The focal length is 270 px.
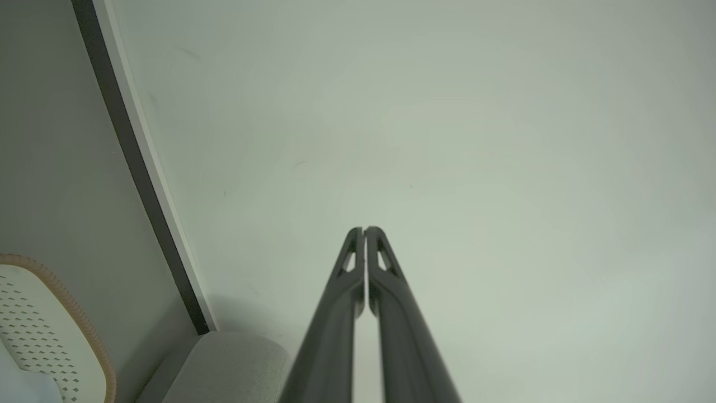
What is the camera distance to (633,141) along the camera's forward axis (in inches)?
20.94

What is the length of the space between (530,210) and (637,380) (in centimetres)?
88.4

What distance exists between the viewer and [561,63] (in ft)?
1.56

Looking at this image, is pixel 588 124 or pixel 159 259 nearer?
pixel 588 124

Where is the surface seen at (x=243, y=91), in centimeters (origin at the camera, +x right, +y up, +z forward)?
(-21.7, 23.1, 51.2)

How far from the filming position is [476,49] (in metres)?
0.47

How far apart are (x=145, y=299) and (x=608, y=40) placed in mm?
1082

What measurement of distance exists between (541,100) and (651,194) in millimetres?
359

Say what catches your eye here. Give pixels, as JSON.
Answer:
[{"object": "basket", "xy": [38, 330]}]

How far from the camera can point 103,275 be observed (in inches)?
20.29

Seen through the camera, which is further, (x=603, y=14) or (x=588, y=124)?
(x=588, y=124)

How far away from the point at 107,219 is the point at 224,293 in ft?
1.11

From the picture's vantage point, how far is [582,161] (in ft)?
1.83

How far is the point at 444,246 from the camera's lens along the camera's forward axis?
66.6cm

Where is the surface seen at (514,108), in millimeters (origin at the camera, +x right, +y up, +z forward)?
(300, 200, 516)

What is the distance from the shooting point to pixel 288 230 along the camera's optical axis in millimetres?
654

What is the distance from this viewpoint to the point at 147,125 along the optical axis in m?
0.54

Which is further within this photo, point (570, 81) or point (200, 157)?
point (200, 157)
